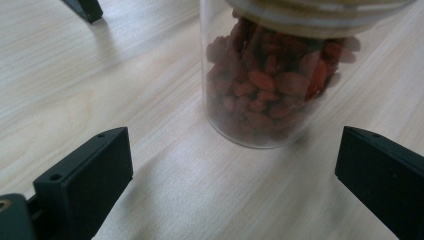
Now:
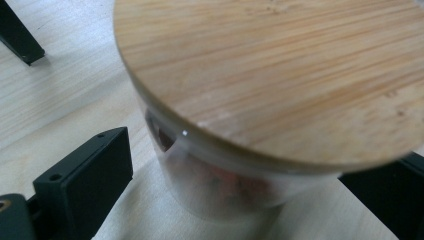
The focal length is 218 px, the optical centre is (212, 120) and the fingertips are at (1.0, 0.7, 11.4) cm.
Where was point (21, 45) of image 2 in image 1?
[86, 2]
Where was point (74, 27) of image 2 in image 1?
out of view
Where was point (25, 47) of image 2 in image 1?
[89, 5]
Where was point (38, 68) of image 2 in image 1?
[98, 26]
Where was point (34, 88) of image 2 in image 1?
[95, 41]
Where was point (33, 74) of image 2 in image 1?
[94, 31]
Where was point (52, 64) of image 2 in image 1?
[109, 23]
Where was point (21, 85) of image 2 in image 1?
[85, 39]
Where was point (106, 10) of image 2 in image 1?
out of view
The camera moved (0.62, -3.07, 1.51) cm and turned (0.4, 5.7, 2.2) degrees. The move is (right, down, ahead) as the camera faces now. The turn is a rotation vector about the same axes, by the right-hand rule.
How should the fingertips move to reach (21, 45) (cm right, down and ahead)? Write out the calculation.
Same point in image 1: (86, 2)
Lens distortion: small
With the camera's turn undone = (86, 2) rotated by (-0.4, -5.7, -2.2) degrees = (51, 2)
Disparity in y = 2 - 45 = -43 px
Pixels from centre = 2 - 120 = -118 px
Depth = (focal length * move down - pixels from centre * move ahead) / disparity = (218 * (-3.07) - (-118) * 1.51) / (-43) = (-669.26 - (-178.18)) / (-43) = -491.08 / (-43) = 11.4 cm
Right of the camera = (x - centre x) * depth / focal length = (21 - 212) * 11.4 / 218 = -10.0 cm
Down from the camera = (y - centre y) * depth / focal length = (45 - 120) * 11.4 / 218 = -3.9 cm
From the fingertips = (right, down, depth) - fingertips = (-10.0, -3.9, 11.4) - (1.0, 0.7, 11.4) = (-11.0, -4.6, 0.0) cm
Would the fingertips close on that exact spot? no
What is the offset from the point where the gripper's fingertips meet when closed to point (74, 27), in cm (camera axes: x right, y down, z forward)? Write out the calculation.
Same point in image 1: out of view, so can't triangulate
Estimated depth: about 14.7 cm
Right of the camera = (x - centre x) * depth / focal length = (74 - 212) * 14.7 / 218 = -9.3 cm
Down from the camera = (y - centre y) * depth / focal length = (27 - 120) * 14.7 / 218 = -6.3 cm
From the fingertips = (right, down, depth) - fingertips = (-9.3, -6.3, 14.7) - (1.0, 0.7, 11.4) = (-10.3, -7.0, 3.3) cm
Would the fingertips close on that exact spot? no
